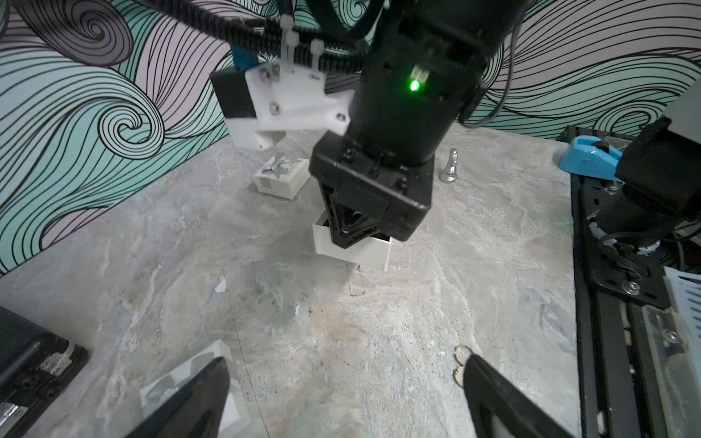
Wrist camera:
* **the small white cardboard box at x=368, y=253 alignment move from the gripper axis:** Right 2.0 centimetres; down 3.2 centimetres.
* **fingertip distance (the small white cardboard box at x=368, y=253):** 12.5 centimetres.
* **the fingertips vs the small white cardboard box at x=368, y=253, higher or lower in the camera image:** Lower.
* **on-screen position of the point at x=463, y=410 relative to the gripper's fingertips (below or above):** Below.
